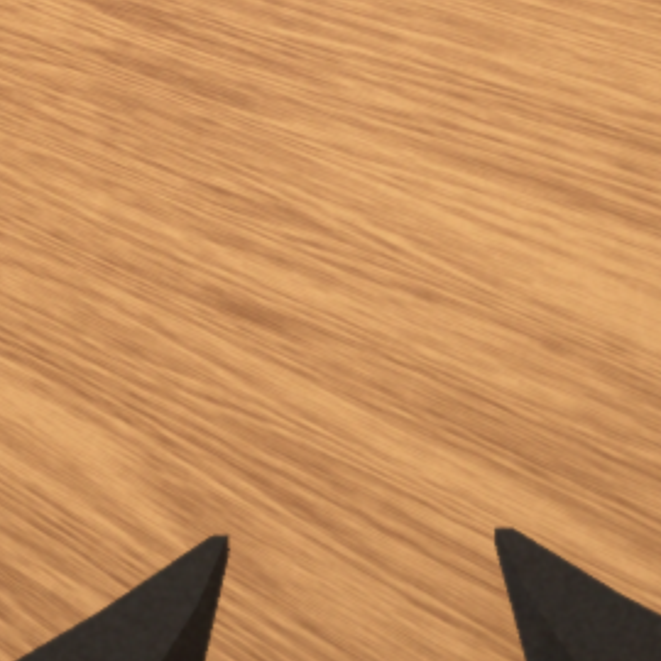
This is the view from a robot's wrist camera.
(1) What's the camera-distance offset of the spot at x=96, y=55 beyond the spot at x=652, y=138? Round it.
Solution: Something like 6 centimeters.
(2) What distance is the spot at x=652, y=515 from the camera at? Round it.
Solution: It's 20 centimeters away.
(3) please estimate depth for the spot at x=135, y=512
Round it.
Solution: About 24 centimeters from the camera.
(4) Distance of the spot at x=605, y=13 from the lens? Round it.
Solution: Looks like 22 centimeters.
